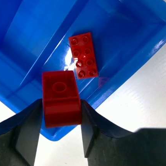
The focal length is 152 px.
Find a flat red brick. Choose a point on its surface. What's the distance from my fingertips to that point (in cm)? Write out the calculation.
Where the fingertips would meet: at (60, 103), depth ≈ 14.9 cm
Flat red brick: at (83, 55), depth ≈ 21.3 cm
Forward = object depth - fingertip depth = 21.3 - 14.9 = 6.4 cm
Right of the fingertips ≈ 2.9 cm
Down from the fingertips ≈ -5.9 cm
Total distance = √(forward² + right² + down²) = √(6.4² + 2.9² + (-5.9)²) = 9.2 cm
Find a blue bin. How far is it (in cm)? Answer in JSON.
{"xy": [17, 38], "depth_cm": 25.4}
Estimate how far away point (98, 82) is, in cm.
22.2
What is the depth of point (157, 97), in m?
0.232
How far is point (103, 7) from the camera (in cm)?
20.2
